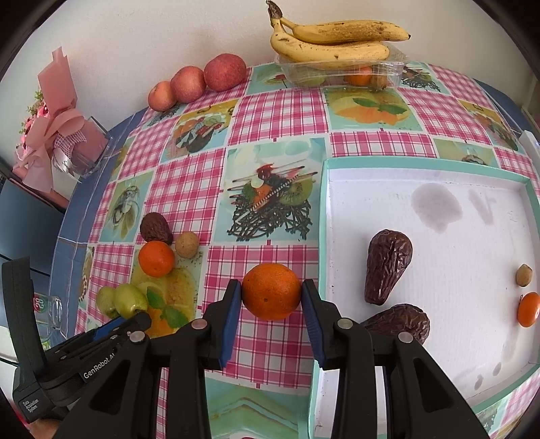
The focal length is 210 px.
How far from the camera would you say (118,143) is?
1.265ft

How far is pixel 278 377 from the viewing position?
0.462 feet

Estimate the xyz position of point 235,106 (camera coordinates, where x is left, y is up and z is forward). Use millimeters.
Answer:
(52, 193, 273)

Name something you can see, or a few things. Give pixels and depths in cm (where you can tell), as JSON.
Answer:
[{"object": "tray", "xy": [322, 216], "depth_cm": 14.9}, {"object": "orange", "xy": [271, 291], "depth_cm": 11.0}, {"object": "clear box", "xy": [388, 73]}]

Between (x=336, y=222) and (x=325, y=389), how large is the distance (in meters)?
0.141

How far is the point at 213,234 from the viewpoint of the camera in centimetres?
20.5

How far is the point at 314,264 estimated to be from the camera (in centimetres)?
16.7

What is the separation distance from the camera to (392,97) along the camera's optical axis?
203mm

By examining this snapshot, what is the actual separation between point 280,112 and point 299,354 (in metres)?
0.268

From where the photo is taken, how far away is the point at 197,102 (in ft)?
1.073

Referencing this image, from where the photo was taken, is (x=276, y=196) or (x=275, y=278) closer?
(x=275, y=278)

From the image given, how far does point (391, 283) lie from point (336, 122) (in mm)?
182

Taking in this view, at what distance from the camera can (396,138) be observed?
17.8 cm

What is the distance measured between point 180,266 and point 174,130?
23.8cm

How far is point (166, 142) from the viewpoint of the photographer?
0.289 meters

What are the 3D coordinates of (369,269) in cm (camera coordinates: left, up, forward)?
(-7.2, -2.7, 13.5)

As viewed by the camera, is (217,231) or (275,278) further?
(217,231)
